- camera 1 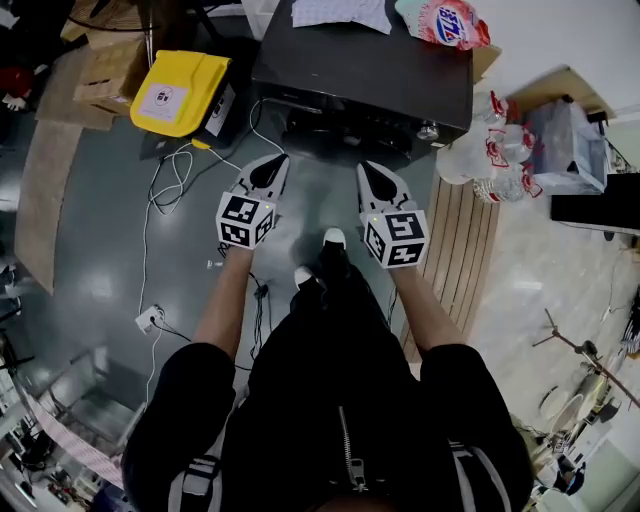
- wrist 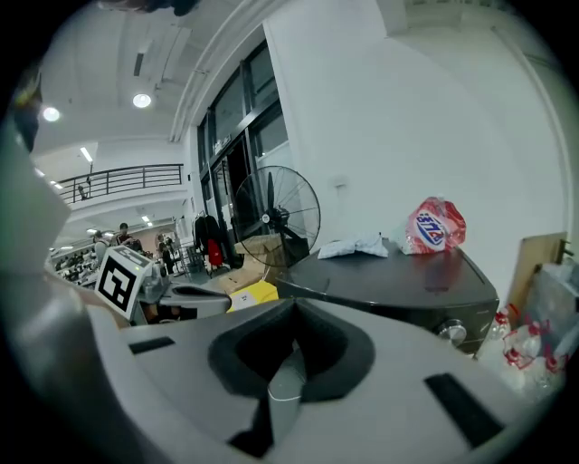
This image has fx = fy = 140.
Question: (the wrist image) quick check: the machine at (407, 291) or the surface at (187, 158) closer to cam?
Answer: machine at (407, 291)

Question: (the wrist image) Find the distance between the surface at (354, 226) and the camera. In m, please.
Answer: 0.98

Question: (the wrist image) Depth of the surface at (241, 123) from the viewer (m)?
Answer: 1.90

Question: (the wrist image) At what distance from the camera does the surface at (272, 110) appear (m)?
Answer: 1.55

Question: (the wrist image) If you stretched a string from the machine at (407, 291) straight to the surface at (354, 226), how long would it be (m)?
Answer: 0.80

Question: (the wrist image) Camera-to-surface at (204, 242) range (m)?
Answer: 2.76

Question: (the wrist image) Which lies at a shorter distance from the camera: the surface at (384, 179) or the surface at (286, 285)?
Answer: surface at (286, 285)

